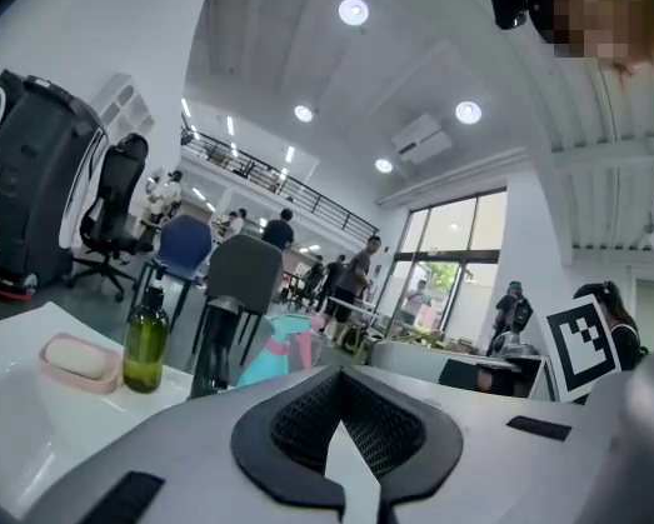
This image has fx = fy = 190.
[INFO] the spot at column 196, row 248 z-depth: 140 cm
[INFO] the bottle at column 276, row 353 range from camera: 24 cm
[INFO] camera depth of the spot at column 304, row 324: 24 cm
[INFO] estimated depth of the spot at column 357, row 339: 228 cm
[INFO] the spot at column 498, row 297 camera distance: 251 cm
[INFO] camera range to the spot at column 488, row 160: 317 cm
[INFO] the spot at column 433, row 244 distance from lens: 483 cm
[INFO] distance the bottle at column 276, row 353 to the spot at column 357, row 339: 227 cm
